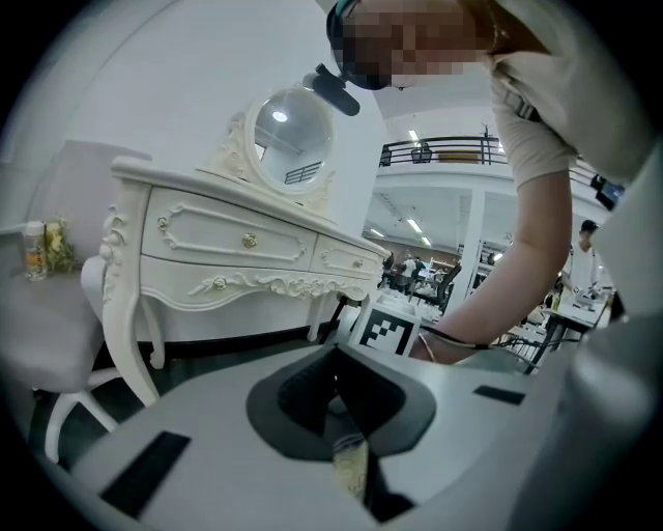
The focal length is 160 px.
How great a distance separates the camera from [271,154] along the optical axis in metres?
0.660

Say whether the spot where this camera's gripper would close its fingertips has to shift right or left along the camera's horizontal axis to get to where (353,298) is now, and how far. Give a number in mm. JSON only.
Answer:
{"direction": "right", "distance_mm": 86}

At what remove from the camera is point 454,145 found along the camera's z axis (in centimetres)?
222.9

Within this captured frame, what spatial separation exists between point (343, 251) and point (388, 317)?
0.386 meters

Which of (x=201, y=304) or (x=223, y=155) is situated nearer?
(x=201, y=304)

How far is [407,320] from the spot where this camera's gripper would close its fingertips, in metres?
0.096

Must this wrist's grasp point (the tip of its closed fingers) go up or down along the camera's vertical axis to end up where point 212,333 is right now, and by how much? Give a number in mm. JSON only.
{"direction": "down", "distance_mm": 294}

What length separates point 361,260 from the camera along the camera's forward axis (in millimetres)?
612

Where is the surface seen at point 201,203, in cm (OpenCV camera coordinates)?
(-22.6, -10.8, 21.5)

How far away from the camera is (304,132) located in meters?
0.732

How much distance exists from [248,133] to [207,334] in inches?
38.29

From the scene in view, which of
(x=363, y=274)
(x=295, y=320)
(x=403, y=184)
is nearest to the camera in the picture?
(x=363, y=274)

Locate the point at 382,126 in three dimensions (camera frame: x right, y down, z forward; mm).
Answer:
(492, -1350, 1167)

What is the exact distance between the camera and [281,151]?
0.692 meters

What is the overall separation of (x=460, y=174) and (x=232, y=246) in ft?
11.158

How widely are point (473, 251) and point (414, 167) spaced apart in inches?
75.57

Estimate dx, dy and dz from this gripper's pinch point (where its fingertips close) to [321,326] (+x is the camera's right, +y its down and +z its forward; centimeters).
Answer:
(-8.5, 41.1, 105.1)

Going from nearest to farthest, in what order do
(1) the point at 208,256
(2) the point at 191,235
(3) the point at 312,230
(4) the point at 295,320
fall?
(2) the point at 191,235 → (1) the point at 208,256 → (3) the point at 312,230 → (4) the point at 295,320

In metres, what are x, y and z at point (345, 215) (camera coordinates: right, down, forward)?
(0.099, -0.366, 1.087)

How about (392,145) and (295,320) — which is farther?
(392,145)

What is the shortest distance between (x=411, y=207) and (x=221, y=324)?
15.790 feet

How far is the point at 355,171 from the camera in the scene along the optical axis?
105.3 cm

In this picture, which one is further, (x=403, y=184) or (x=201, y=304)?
(x=403, y=184)

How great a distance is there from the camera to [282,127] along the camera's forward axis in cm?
64.3

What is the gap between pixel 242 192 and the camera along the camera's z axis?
0.825 ft

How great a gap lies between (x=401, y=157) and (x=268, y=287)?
4146mm

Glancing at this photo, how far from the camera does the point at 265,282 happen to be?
36.4 centimetres
